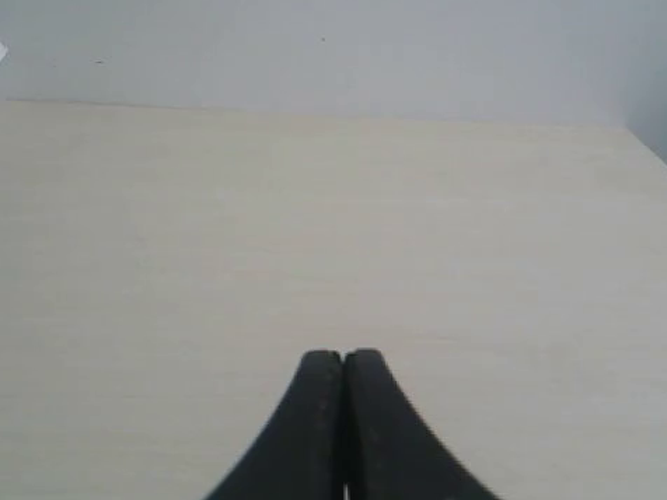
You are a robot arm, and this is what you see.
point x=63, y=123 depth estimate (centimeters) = 63.7
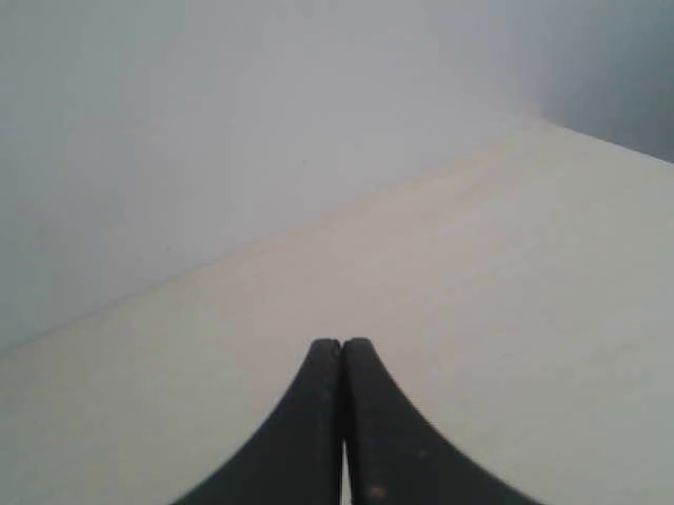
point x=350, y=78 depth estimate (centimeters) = 66.6
